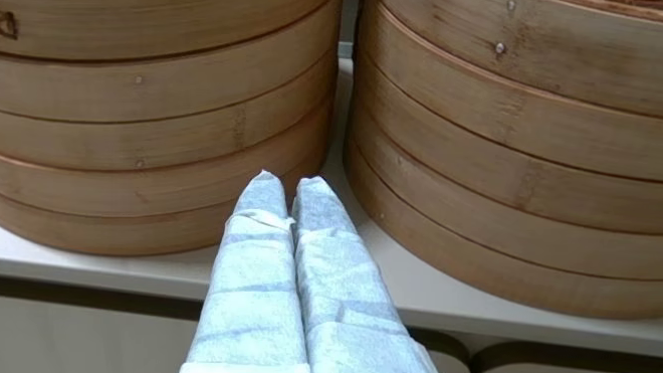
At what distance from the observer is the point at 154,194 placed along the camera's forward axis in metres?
0.361

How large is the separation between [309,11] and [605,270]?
8.17 inches

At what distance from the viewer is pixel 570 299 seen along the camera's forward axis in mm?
381

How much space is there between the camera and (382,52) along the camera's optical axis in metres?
0.379

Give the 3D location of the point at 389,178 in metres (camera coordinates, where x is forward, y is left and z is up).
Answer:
(0.405, -0.033, 0.004)

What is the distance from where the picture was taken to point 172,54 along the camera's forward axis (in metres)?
0.317

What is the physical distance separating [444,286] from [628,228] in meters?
0.101

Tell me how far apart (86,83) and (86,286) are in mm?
150

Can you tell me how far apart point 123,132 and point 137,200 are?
0.047 m

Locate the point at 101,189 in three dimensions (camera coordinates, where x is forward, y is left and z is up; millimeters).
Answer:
(353, 128, -2)

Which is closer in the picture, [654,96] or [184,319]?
[654,96]

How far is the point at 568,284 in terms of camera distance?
375 millimetres

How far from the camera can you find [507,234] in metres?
0.367

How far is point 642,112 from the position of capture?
31.0 centimetres

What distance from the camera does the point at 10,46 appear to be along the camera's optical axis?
29.9 cm

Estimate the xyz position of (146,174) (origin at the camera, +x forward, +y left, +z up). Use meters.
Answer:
(0.351, 0.102, 0.007)

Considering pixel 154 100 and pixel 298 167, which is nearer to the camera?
pixel 154 100

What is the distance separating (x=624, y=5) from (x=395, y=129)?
5.17 inches

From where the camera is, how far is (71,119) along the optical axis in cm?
32.2
